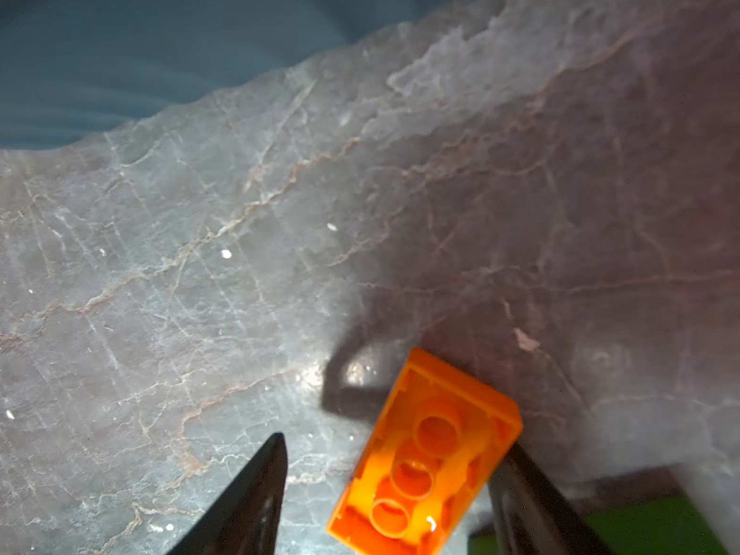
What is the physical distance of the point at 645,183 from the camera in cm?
6.9

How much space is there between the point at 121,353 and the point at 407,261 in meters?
0.12

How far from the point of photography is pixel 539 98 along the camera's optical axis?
0.07 m

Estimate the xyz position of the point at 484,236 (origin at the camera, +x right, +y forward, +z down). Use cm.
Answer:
(3.0, 8.2, -1.0)

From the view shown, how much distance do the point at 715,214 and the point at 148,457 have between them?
0.20m

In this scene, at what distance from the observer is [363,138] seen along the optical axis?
0.09m

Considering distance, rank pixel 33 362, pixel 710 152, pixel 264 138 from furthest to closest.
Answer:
pixel 33 362, pixel 264 138, pixel 710 152

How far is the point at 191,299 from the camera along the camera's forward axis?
0.376ft

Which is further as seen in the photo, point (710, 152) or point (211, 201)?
point (211, 201)

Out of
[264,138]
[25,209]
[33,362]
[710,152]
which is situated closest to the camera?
[710,152]

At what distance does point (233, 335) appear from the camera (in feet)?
0.37

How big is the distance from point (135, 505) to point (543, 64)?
0.22m

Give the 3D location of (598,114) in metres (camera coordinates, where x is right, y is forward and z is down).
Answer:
(0.052, 0.069, -0.034)

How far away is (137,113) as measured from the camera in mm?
103

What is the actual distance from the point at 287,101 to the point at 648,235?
9.7 centimetres

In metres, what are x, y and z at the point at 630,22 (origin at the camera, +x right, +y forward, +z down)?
(0.055, 0.064, -0.050)

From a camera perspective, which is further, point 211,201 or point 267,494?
point 211,201

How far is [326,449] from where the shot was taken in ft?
0.37

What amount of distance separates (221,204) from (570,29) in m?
0.10

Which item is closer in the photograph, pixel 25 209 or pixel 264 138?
pixel 264 138

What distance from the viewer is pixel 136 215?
113mm

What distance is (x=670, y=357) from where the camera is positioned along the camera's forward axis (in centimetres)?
7.6
